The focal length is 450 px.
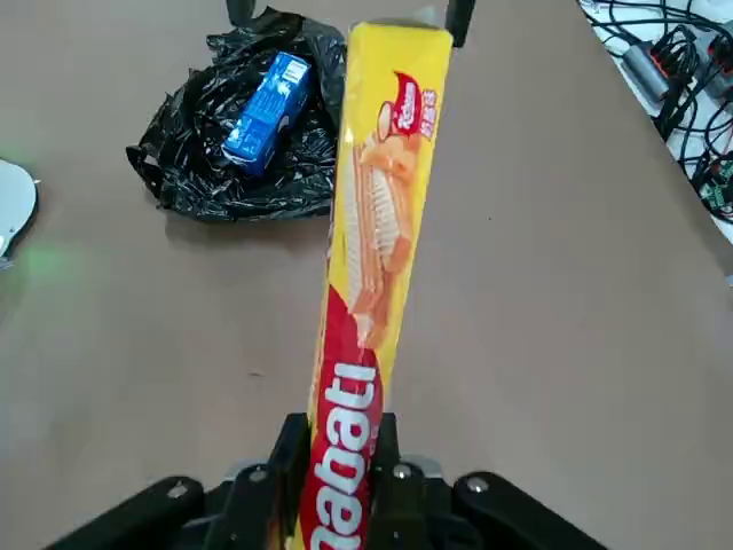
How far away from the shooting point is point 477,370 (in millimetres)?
589

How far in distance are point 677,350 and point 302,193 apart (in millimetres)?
556

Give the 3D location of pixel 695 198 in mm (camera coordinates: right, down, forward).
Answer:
(480, -115, 645)

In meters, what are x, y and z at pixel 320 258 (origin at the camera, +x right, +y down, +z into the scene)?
(-0.069, -0.027, 0.640)

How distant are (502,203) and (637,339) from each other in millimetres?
261

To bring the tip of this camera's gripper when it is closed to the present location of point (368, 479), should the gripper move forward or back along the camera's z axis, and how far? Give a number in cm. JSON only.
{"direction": "back", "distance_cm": 4.0}

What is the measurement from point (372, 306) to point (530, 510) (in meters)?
0.058

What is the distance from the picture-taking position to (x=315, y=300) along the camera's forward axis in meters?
0.625

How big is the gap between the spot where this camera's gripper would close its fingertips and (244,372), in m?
0.479

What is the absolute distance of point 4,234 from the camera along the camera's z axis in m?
0.651

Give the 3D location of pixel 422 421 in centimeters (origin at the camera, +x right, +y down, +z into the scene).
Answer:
(7.0, 18.7, 57.5)

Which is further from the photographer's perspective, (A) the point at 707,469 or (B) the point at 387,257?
(A) the point at 707,469

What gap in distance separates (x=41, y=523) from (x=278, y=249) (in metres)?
0.461

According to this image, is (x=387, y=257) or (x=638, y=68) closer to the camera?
(x=387, y=257)

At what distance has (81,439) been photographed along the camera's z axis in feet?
1.921

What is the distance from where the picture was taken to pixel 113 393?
0.600 metres

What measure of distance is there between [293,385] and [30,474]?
36.0 cm

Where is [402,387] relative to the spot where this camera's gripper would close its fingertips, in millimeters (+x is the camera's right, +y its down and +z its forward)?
(54, 92, 432)

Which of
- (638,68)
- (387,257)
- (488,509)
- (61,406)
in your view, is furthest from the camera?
(638,68)

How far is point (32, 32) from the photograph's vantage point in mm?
779

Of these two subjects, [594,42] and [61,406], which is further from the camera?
[594,42]

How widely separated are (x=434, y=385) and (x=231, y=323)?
291 millimetres

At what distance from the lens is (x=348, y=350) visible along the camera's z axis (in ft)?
0.380

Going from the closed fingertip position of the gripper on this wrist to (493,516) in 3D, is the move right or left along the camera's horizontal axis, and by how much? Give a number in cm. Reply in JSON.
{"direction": "right", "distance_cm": 3.4}

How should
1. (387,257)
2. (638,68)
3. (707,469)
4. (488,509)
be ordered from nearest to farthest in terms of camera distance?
(488,509), (387,257), (707,469), (638,68)

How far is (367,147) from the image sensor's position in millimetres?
119

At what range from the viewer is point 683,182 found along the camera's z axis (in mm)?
652
